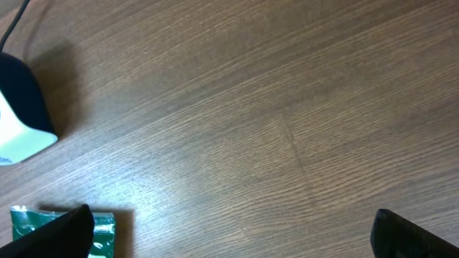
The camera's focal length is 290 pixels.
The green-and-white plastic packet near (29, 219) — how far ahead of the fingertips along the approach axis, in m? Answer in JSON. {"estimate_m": 0.17}
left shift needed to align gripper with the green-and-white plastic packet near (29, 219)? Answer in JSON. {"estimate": true}
